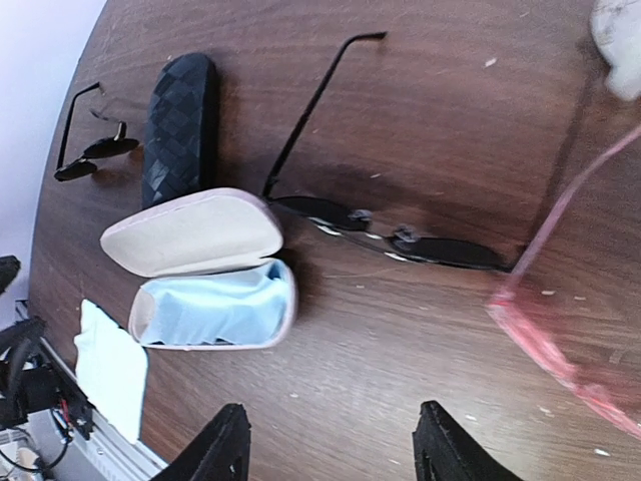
Prompt: The surface at (60, 64) and the surface at (505, 45): distance (centimetres)?
Response: 61.9

Prompt: Report the depth value at the surface at (514, 99). [centimetres]
Response: 18.2

Prompt: Distance of the surface at (472, 199) from the lens (centimetres)?
Response: 19.0

Prompt: Which is nearer in depth, the surface at (505, 45) or the surface at (73, 308)?
Response: surface at (505, 45)

Prompt: What depth would a depth sensor at the camera report for the surface at (60, 64) (centimetres)?
Response: 39.2

Prompt: How much distance separates the camera from the surface at (505, 99) (centimetres)?
Response: 18.4

Prompt: Could you estimate how far the surface at (388, 367) is from the camera (centimetres)?
Response: 20.3

Prompt: How far would I have to move to get from the surface at (505, 99) to the surface at (514, 99) in a straight line (centimetres)?
Response: 0.6

